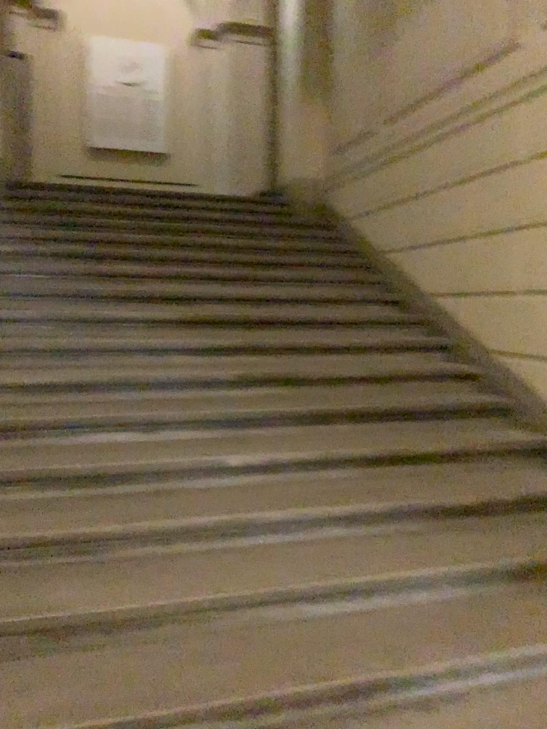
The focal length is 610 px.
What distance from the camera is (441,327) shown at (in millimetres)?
3986

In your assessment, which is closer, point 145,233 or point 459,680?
point 459,680

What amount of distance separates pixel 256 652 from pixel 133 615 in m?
0.40

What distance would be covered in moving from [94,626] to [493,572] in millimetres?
1426

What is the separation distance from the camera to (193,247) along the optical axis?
462 cm

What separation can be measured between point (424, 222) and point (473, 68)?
990 millimetres

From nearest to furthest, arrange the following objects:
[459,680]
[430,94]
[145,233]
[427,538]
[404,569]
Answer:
[459,680] → [404,569] → [427,538] → [430,94] → [145,233]

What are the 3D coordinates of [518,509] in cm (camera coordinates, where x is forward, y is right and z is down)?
(261, 104, 63)

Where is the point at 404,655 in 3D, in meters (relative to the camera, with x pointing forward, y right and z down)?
(1.88, 0.40, 0.90)

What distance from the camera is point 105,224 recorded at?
4844 mm

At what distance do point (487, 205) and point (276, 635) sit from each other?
109 inches

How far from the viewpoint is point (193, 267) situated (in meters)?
4.32

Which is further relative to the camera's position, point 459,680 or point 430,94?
point 430,94

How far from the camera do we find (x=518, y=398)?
3246mm

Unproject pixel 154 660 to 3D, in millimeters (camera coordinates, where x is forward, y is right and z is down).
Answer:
(1794, -355, 877)

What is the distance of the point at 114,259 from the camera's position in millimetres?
4328

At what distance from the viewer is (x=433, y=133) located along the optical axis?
4.20 metres

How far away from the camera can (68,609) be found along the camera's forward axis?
1861 mm

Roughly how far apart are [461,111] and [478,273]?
1.07m

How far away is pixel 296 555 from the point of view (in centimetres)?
217

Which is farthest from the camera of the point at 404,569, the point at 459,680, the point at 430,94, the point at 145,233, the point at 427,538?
the point at 145,233

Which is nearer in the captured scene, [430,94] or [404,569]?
[404,569]

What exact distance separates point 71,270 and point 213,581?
109 inches
